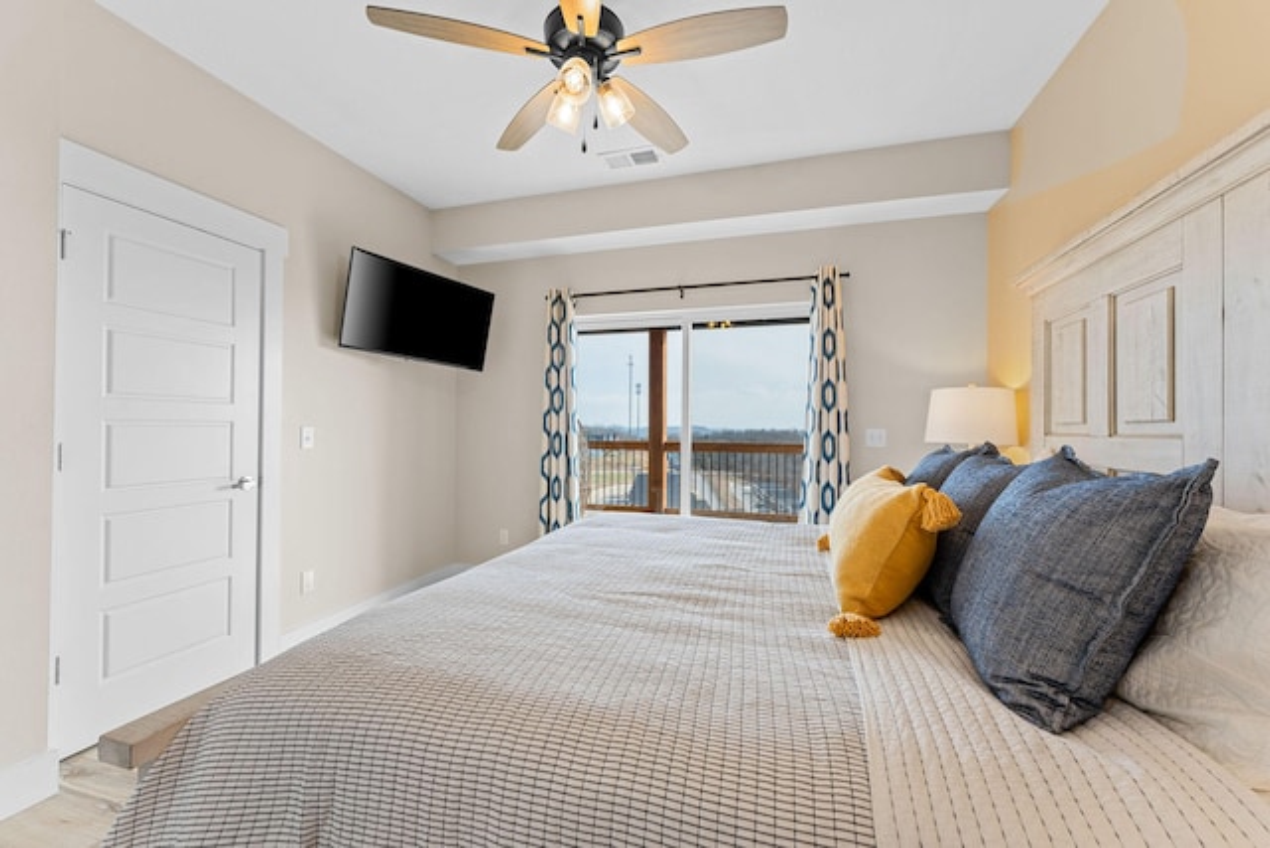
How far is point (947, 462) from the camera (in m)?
1.85
